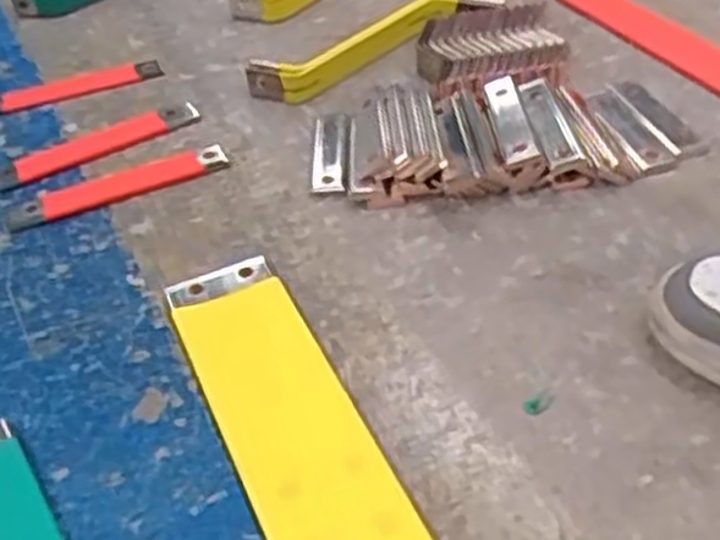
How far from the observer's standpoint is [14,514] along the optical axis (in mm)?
512

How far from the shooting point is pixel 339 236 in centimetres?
68.6

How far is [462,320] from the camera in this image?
0.616 meters

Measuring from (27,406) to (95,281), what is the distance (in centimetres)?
11.4

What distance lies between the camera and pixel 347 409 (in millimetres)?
563

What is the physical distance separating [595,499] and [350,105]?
1.348ft

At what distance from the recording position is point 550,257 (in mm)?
656

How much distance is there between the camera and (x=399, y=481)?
1.722ft

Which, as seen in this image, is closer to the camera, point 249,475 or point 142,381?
point 249,475

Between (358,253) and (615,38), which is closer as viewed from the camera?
(358,253)

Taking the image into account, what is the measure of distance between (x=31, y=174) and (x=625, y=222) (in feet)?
1.580

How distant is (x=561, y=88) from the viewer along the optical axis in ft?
2.545

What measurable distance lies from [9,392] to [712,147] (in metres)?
0.558

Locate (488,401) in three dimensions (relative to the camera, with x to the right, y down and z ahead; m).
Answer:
(0.078, 0.080, 0.567)

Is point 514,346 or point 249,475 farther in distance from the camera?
point 514,346

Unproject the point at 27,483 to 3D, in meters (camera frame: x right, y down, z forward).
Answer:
(-0.194, 0.125, 0.529)

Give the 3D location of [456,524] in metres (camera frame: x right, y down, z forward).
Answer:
(0.052, 0.138, 0.505)

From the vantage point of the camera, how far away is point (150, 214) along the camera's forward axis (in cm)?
71.4

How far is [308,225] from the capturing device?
697mm

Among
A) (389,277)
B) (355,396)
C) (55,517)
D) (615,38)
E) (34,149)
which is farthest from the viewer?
(615,38)

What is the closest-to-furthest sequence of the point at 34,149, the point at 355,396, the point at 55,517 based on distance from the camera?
the point at 55,517, the point at 355,396, the point at 34,149

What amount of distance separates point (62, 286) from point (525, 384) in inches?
13.13

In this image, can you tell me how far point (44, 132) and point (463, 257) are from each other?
399mm
